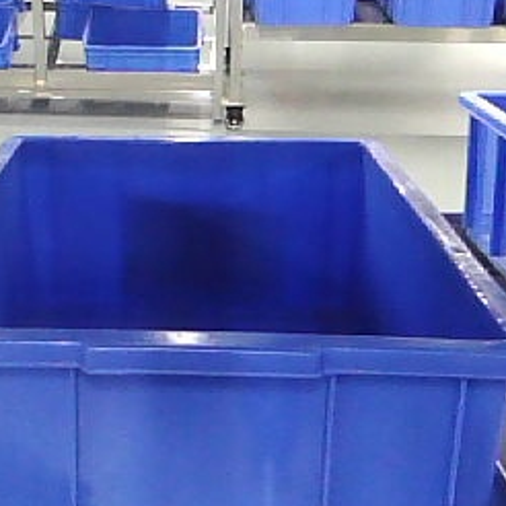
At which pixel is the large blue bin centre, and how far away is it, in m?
(124, 363), 0.510 m
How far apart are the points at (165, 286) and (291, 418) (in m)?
0.46
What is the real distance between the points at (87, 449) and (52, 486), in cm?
3.0
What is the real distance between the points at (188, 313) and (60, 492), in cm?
44.1
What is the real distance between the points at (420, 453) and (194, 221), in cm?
46.3
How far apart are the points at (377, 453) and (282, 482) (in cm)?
5.4
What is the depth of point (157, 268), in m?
0.98
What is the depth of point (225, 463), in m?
0.55
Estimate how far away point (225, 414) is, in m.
0.54
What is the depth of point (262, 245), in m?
0.97
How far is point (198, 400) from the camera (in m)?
0.54
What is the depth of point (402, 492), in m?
0.55
